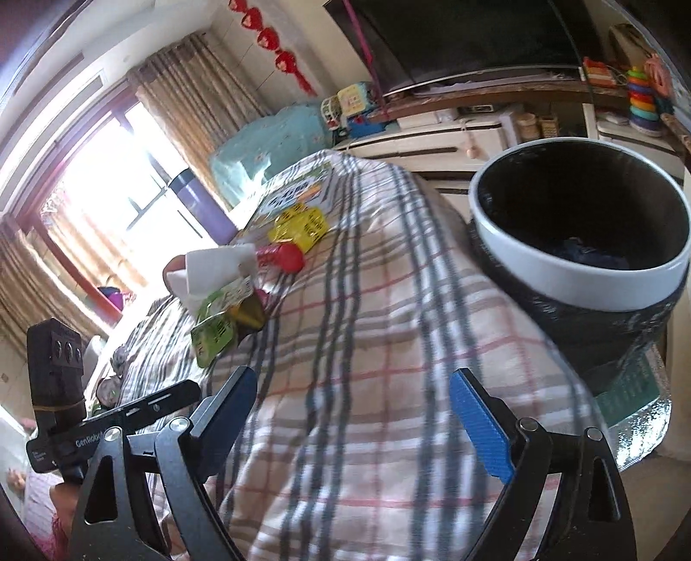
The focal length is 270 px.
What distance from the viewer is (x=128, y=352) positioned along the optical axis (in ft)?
1.46

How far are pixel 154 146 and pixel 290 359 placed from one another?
8.540ft

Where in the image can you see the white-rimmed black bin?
(579, 246)

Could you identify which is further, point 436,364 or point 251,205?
point 251,205

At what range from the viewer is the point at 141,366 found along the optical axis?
0.37 meters

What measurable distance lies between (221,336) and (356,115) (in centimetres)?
158.4

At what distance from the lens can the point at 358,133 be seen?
4.592 ft

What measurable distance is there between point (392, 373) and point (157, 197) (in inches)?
154.80

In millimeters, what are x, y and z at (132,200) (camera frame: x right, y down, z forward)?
(-2925, -1282, 2492)

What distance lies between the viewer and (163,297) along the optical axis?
0.54 meters

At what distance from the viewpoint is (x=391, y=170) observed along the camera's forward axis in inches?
13.84

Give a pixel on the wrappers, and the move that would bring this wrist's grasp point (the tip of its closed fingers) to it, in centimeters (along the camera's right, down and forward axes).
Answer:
[216,332], offset (-13.0, 0.0, 10.2)

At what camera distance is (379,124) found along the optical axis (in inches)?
49.32

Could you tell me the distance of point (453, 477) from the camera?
9.1 centimetres

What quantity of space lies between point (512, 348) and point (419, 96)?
141.2 cm

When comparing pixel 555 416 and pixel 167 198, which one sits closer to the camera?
pixel 555 416

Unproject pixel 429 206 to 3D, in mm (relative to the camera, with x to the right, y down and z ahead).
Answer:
(74, -83, 231)

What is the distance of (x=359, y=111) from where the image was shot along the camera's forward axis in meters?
1.29

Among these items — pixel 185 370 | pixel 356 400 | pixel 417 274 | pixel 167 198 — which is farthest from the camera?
pixel 167 198
